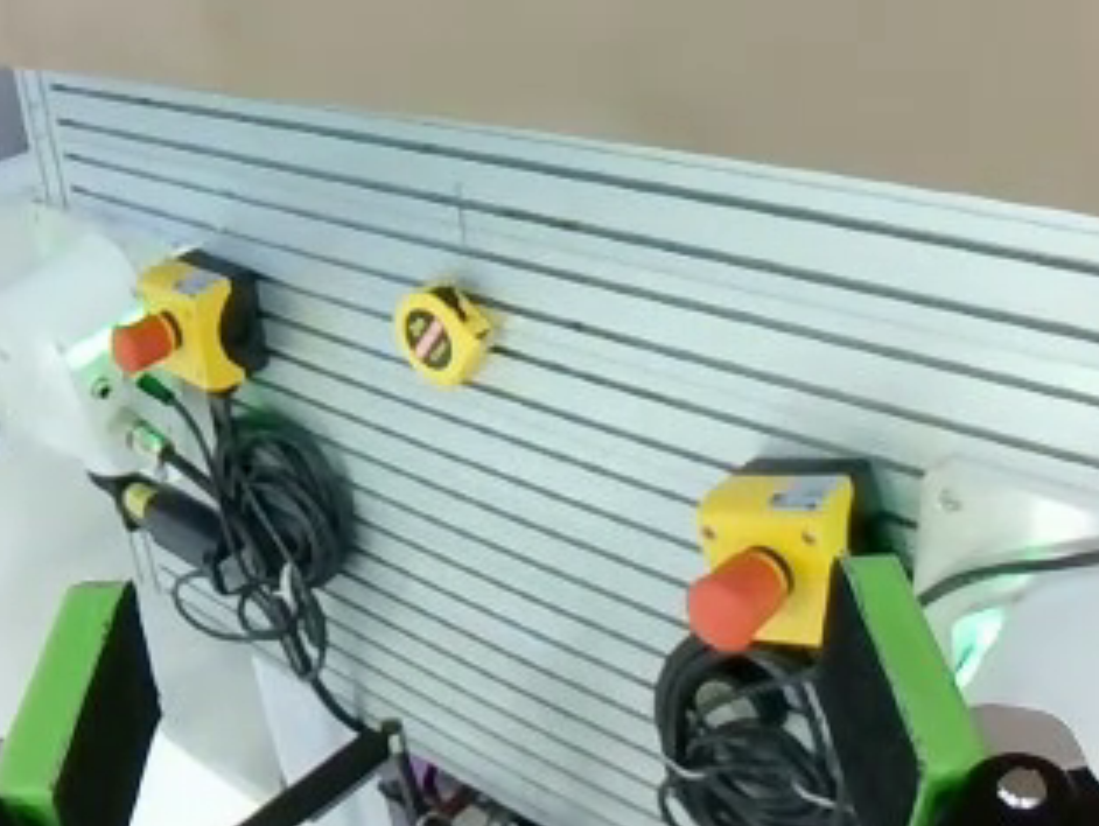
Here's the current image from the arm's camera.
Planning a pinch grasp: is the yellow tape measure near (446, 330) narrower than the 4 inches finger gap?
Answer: yep
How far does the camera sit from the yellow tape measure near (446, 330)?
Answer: 75.1 centimeters
